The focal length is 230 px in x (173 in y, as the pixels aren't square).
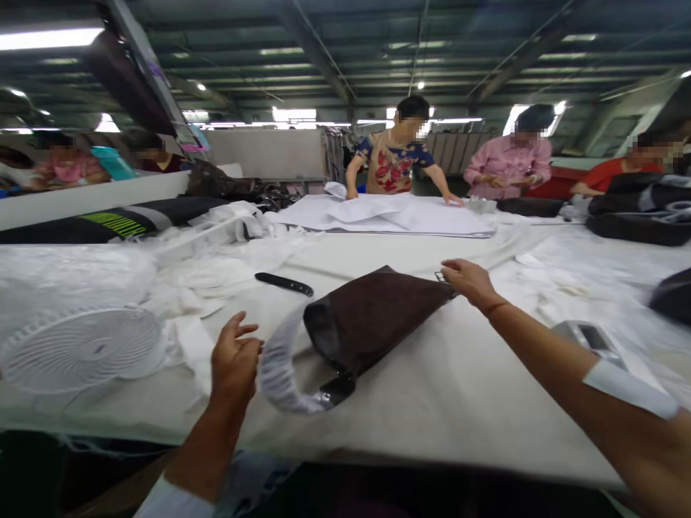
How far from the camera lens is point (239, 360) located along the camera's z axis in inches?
12.03

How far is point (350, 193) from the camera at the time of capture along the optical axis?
146.3 centimetres

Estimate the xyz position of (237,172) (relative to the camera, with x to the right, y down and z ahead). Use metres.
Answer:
(-0.766, -0.825, 1.714)

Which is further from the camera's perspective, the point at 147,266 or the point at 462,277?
the point at 147,266

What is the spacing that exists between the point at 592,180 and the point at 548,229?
109.7 cm

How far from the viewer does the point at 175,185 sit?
1.247m

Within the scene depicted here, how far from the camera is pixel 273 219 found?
46.75 inches

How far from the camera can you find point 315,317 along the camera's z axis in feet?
1.489

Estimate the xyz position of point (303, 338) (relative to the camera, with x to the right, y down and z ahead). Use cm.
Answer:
(-9.5, 24.6, 53.3)

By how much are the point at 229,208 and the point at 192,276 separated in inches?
18.84

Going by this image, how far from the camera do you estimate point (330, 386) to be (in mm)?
330

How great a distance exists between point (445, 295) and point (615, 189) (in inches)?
58.92

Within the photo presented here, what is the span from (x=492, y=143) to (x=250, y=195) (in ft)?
5.292

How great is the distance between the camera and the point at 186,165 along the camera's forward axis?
1434 mm

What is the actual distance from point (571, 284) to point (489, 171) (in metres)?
1.369

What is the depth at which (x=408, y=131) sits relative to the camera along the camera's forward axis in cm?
124.2

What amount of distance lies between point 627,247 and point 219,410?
1.510 metres

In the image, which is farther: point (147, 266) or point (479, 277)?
point (147, 266)

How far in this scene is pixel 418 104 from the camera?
1.112 meters

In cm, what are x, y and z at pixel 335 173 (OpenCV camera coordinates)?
(-9.4, -125.0, 253.7)
